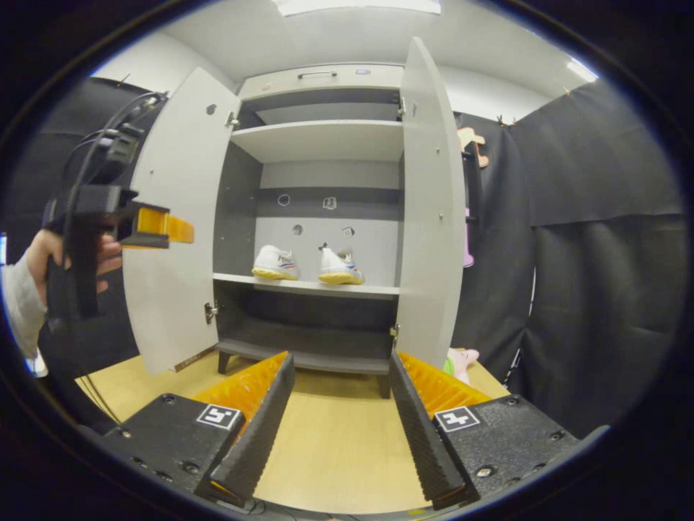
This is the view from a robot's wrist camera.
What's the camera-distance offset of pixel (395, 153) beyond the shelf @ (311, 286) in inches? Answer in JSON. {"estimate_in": 6.8}
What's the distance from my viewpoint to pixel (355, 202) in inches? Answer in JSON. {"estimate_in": 29.9}
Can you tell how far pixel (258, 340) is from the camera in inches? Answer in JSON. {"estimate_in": 21.5}
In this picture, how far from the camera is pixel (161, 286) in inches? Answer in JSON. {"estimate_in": 13.3}
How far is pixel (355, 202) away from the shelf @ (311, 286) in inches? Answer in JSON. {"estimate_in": 16.3}
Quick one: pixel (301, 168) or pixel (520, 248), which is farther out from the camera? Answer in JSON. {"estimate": "pixel (520, 248)"}
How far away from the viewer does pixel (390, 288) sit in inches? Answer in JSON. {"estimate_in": 17.9}
